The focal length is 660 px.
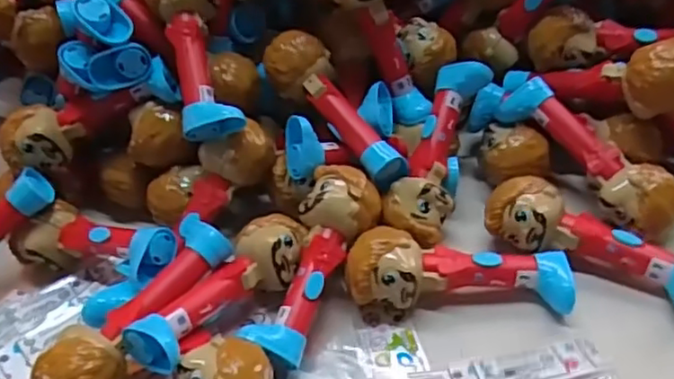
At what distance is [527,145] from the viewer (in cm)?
42.3

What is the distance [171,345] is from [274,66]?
195 millimetres

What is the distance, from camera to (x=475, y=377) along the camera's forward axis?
341 millimetres

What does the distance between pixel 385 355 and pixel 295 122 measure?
147 mm

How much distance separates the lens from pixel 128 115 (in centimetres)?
44.2

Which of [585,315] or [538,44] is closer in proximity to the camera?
[585,315]

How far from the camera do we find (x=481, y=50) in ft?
1.565

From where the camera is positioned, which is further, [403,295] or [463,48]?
[463,48]

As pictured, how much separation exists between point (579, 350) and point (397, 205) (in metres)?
0.129

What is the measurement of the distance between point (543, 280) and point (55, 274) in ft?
1.003

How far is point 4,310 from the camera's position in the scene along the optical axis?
410mm

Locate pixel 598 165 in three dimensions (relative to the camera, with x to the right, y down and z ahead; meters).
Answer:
(0.161, -0.015, 0.405)

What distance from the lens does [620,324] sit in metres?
0.362

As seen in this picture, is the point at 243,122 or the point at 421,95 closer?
the point at 243,122

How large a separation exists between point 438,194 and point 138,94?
0.681 ft

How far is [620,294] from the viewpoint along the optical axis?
0.379 meters

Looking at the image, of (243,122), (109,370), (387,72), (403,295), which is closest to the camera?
(109,370)

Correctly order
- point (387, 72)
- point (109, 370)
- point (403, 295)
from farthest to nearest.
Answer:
point (387, 72) → point (403, 295) → point (109, 370)

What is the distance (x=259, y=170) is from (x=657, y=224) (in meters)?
0.242

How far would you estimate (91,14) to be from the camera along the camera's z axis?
412 mm

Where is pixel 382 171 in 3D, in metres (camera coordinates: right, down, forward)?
(0.027, -0.011, 0.398)

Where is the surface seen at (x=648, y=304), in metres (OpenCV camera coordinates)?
(0.176, 0.065, 0.372)

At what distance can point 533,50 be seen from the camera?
455 mm
